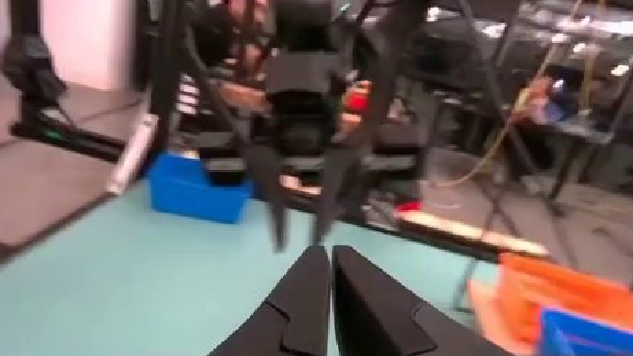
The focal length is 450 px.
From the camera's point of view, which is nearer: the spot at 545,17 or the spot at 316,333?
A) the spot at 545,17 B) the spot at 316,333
B) the spot at 316,333
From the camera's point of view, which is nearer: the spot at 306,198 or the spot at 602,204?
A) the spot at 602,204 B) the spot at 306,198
B) the spot at 306,198
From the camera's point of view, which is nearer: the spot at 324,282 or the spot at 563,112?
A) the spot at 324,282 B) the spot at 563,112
A) the spot at 324,282
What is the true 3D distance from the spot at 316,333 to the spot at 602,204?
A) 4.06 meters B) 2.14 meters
A) 4.06 meters
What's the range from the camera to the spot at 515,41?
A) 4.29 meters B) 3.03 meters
B) 3.03 meters
